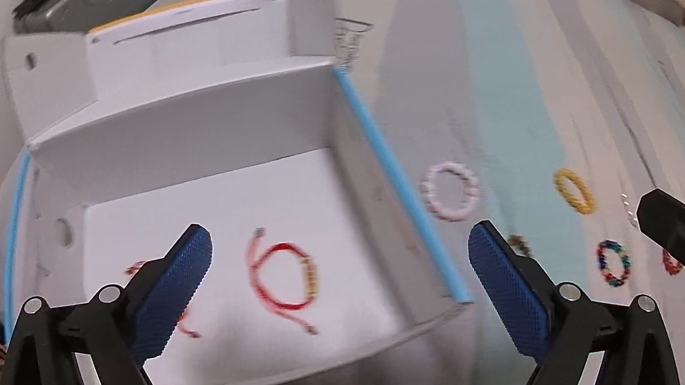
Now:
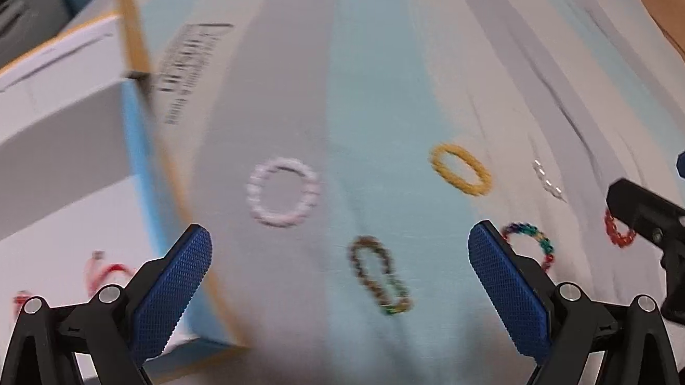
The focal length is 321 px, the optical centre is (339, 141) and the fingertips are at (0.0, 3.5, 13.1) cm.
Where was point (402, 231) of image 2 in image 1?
[539, 236]
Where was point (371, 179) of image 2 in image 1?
[516, 190]
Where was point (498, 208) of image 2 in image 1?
[598, 227]
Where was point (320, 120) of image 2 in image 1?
[472, 133]
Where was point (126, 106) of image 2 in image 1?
[352, 92]
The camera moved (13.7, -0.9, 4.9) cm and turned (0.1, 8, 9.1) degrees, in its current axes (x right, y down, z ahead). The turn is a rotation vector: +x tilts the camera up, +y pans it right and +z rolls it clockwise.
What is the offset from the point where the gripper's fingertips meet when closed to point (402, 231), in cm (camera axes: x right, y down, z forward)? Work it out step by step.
Match in image 1: (539, 236)
Lens distortion: too large to triangulate
Estimated depth ≈ 28.1 cm
Right of the camera ≈ 5.8 cm
Down from the camera ≈ 8.3 cm
Offset = (right, down, depth) - fingertips = (5.8, 8.3, 28.1) - (0.0, 3.5, 13.1) = (5.8, 4.8, 15.0) cm
Is that point where the fingertips would close? no
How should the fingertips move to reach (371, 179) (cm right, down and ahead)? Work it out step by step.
Match in image 1: (516, 190)
Lens distortion: too large to triangulate
Estimated depth ≈ 31.6 cm
Right of the camera ≈ 3.3 cm
Down from the camera ≈ 3.8 cm
Offset = (right, down, depth) - fingertips = (3.3, 3.8, 31.6) - (0.0, 3.5, 13.1) = (3.3, 0.3, 18.5) cm
Is that point where the fingertips would close? no
